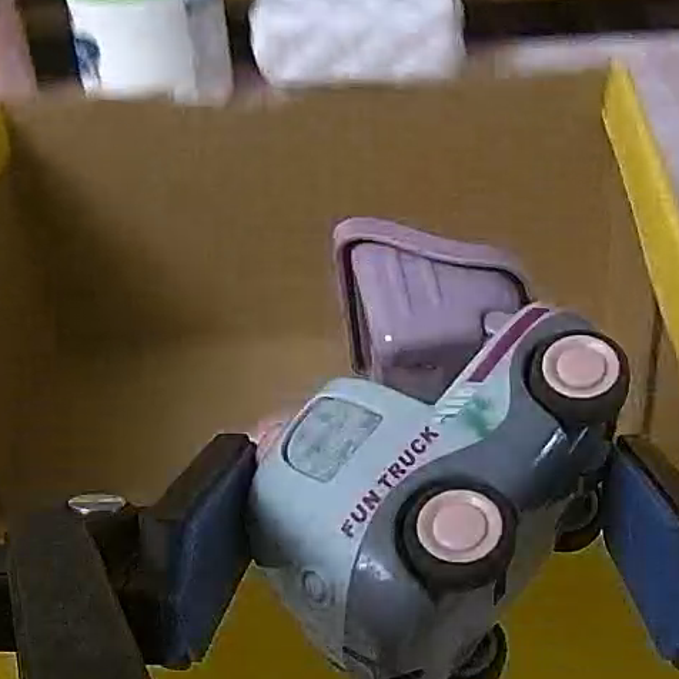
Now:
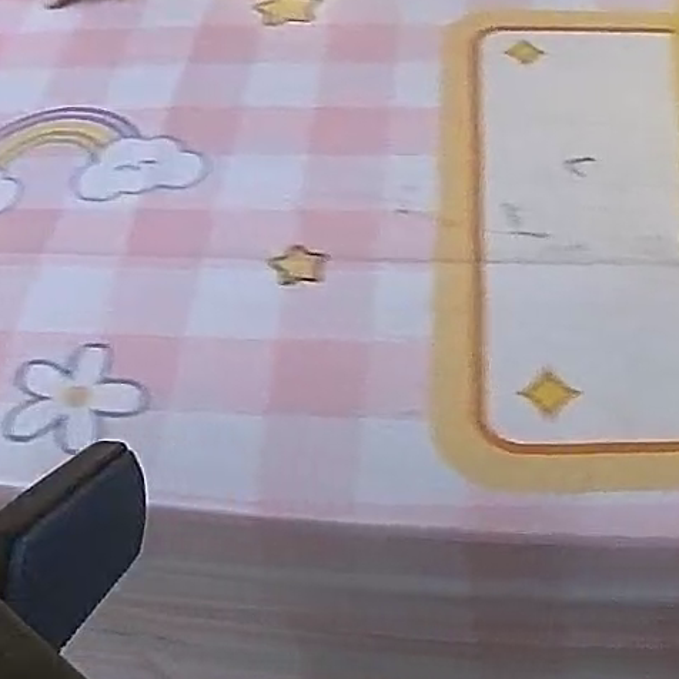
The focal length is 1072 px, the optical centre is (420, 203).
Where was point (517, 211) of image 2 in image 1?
out of view
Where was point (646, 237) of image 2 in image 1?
out of view
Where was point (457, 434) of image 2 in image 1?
out of view
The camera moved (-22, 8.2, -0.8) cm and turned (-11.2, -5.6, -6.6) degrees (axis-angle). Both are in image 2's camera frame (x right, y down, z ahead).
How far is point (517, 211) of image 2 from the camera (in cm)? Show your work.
Same point in image 1: out of view, so can't triangulate
Estimated depth ≈ 32.4 cm
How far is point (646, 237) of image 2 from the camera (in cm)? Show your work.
Same point in image 1: out of view, so can't triangulate
Estimated depth ≈ 31.4 cm
